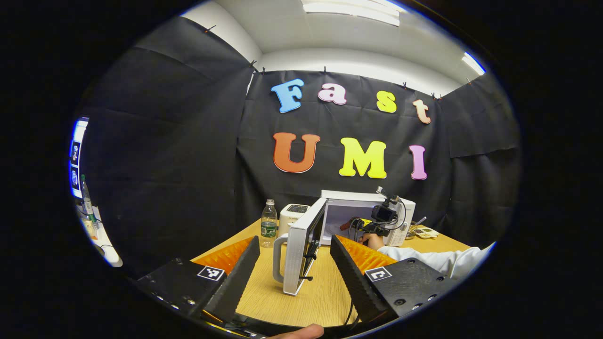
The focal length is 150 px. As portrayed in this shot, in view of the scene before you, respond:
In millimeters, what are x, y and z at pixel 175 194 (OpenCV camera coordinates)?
(-615, 130, 557)

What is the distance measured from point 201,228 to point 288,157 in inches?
28.95

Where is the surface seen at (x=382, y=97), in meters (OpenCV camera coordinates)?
(0.679, -0.689, 0.945)

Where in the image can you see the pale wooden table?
(325, 292)

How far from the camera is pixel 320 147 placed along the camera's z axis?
95.9 centimetres

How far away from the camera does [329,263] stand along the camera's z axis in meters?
0.403

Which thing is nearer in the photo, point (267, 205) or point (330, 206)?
point (267, 205)

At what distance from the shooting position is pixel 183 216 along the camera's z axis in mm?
581

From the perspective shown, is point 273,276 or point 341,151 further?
point 341,151

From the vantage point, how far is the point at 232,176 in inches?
34.58

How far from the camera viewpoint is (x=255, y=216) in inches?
36.86

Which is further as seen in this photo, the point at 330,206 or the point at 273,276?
the point at 330,206

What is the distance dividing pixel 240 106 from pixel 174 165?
625 mm

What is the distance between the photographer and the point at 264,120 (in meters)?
0.971

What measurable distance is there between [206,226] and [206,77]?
1009mm

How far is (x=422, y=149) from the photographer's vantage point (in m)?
0.860

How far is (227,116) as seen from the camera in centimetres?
80.7

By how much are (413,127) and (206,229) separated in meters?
1.645
